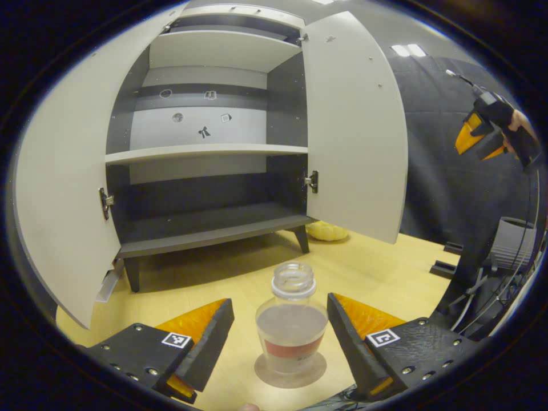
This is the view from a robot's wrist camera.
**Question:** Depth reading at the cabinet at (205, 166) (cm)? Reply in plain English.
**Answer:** The cabinet at (205, 166) appears at a camera distance of 58.8 centimeters.

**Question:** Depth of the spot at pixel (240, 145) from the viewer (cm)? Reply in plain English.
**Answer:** The camera is separated from the spot at pixel (240, 145) by 36.5 centimeters.

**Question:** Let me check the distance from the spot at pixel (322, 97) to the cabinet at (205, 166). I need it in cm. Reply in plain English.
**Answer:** The estimated distance from the cabinet at (205, 166) to the spot at pixel (322, 97) is 44.7 centimeters.

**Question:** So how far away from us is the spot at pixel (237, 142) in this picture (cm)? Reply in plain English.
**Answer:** In this image, the depth of the spot at pixel (237, 142) is roughly 63.5 centimeters.

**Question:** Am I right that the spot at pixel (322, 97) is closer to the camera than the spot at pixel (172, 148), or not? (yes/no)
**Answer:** No.

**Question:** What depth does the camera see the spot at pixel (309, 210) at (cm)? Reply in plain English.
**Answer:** In this image, the depth of the spot at pixel (309, 210) is roughly 48.8 centimeters.

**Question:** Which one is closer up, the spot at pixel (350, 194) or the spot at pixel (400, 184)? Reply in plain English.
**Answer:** Of the spot at pixel (350, 194) and the spot at pixel (400, 184), the one in front from the camera's view is the spot at pixel (400, 184).

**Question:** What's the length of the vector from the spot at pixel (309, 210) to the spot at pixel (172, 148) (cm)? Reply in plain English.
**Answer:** The spot at pixel (309, 210) and the spot at pixel (172, 148) sit about 37.5 centimeters from each other.

